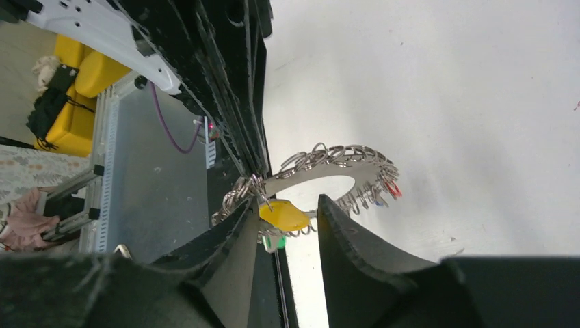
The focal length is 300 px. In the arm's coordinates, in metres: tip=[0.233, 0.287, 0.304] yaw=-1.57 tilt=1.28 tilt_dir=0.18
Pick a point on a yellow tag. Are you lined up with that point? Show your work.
Yellow tag: at (284, 216)
Going straight down, the gripper lands at: (398, 246)
Error right in the image ≈ -0.028 m
Error up in the image ≈ 0.002 m
Image right, in the arm's axes = (cos(yaw), sin(yaw)) = (cos(-1.57), sin(-1.57)) = (0.001, -1.000)
Image up, in the arm's axes = (-sin(yaw), cos(yaw)) = (1.000, 0.001)
Move = error right · image right + error up · image up = -0.028 · (0.001, -1.000) + 0.002 · (1.000, 0.001) = (0.002, 0.028) m
New position = tip + move = (0.233, 0.287) + (0.002, 0.028) = (0.235, 0.315) m
Length of the move = √(0.002² + 0.028²) = 0.028 m
Lined up (within 0.02 m)? 0.028 ≥ 0.02, so no
